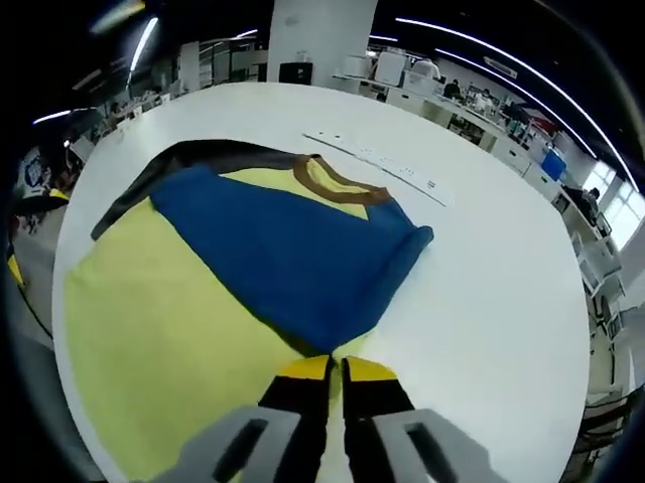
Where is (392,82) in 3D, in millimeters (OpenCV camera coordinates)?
(608, -1819, 1562)

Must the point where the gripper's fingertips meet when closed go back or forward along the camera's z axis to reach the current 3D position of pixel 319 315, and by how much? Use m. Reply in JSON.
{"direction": "forward", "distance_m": 0.021}

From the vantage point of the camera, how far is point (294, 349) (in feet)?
0.442

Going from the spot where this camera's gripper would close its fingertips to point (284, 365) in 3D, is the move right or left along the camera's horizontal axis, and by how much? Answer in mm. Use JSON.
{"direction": "left", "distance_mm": 44}

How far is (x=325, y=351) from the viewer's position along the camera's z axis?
13.3 centimetres

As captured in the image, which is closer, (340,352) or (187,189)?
(340,352)

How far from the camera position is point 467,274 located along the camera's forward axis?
19.9cm

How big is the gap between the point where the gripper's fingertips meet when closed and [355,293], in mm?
45

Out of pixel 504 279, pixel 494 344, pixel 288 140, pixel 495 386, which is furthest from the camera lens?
pixel 288 140

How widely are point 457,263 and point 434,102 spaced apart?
2137mm

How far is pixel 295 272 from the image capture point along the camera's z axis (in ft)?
0.553

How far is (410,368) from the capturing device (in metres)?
0.136

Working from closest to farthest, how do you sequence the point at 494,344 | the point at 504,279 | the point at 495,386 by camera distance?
the point at 495,386, the point at 494,344, the point at 504,279

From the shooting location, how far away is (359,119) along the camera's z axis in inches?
18.92

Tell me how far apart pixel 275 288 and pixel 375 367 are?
0.098m

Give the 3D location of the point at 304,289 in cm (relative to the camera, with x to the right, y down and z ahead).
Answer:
(-2.2, 2.4, 16.0)

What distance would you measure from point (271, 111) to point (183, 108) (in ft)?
1.874

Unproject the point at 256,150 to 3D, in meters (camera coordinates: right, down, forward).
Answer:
(-0.122, -0.172, 0.291)

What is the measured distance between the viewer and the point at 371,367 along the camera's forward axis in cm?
9.2

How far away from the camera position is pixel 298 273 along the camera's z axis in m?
0.169

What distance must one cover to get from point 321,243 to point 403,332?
104 mm

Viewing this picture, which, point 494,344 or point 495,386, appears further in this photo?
point 494,344

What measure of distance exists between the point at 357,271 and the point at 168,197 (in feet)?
0.817

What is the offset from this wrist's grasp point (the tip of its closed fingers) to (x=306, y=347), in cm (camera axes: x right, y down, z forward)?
(-3.0, 0.7, 0.9)

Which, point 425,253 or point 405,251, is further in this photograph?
point 425,253

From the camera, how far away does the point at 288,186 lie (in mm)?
241

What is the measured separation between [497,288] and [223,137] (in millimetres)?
526
